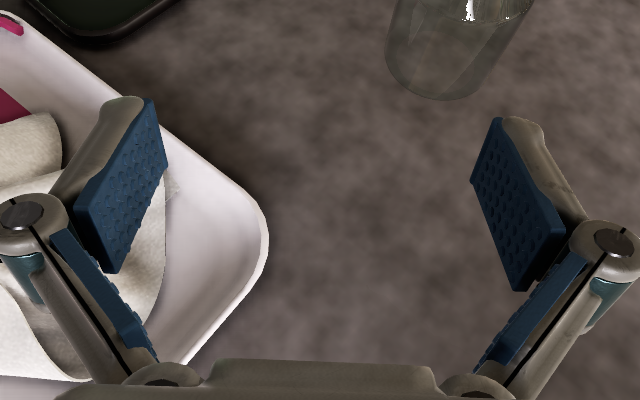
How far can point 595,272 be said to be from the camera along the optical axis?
8.9 cm

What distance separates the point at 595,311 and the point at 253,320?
0.17 m

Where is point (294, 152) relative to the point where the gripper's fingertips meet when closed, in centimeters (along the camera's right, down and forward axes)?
(-1.7, -1.2, 14.6)

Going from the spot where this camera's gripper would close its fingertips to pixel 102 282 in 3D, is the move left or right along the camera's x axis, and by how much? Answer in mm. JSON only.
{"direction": "left", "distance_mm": 40}

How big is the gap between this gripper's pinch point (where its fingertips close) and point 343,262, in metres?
0.13

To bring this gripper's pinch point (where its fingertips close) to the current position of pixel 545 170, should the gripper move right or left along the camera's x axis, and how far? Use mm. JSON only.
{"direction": "right", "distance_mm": 55}

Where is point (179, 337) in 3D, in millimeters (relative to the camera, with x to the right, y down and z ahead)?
(-71, 69, 225)

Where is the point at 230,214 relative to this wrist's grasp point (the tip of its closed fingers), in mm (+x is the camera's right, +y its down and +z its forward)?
(-51, 27, 117)

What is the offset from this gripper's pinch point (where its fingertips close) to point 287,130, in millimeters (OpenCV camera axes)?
(-22, -27, 152)

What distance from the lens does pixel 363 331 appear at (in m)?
0.24

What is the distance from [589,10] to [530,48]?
0.07m

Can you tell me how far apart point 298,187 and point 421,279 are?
0.09 m

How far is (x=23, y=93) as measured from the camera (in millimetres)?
282

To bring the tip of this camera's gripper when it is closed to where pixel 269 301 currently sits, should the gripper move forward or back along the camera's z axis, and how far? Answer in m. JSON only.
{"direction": "forward", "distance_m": 0.107}

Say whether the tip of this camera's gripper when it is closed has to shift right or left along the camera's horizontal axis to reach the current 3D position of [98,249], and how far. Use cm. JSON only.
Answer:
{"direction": "left", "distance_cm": 5.2}

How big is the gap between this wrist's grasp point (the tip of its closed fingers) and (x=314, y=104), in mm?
168

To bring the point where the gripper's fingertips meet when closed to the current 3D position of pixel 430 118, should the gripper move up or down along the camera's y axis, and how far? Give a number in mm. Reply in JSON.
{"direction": "up", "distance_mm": 36}

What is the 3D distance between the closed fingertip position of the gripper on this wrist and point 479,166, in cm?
4.9

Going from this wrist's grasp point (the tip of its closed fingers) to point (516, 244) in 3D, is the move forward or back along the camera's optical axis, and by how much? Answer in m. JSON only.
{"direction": "back", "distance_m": 0.024}

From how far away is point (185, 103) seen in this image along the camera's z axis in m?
0.29
